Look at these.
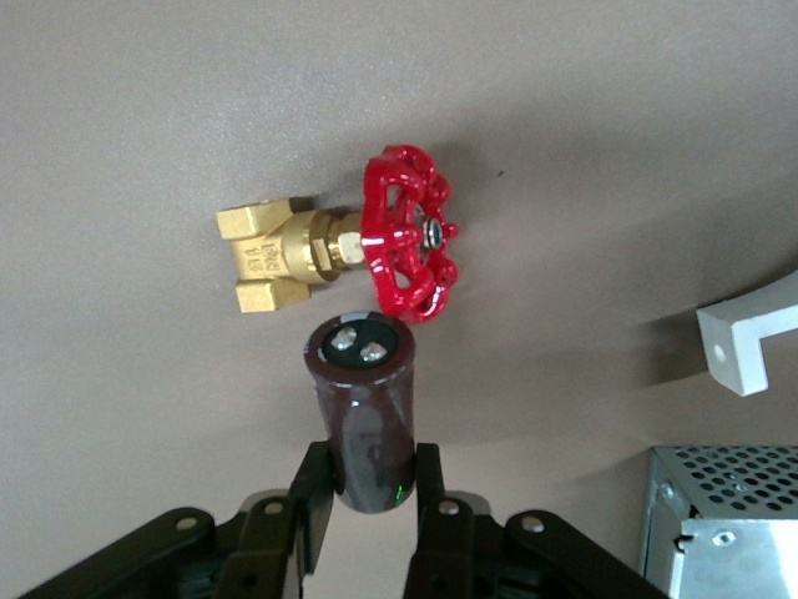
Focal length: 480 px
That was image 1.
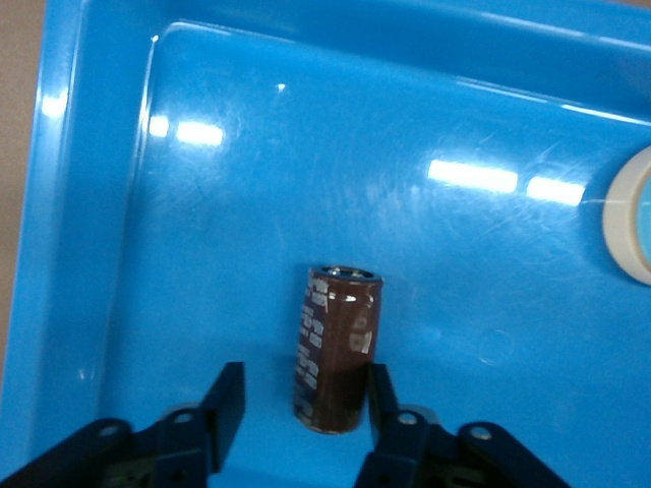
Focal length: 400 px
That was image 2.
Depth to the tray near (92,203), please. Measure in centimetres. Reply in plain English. The estimated depth of the tray near (92,203) from the camera is 15.1 centimeters.
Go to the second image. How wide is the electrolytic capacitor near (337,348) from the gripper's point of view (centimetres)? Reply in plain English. The true width of the electrolytic capacitor near (337,348) is 3.0 centimeters.
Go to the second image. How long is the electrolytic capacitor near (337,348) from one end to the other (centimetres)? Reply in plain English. Tip to tip, the electrolytic capacitor near (337,348) measures about 6.6 centimeters.
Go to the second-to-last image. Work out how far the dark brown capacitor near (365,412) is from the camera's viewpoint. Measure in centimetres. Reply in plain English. The dark brown capacitor near (365,412) appears at a camera distance of 12.7 centimeters.
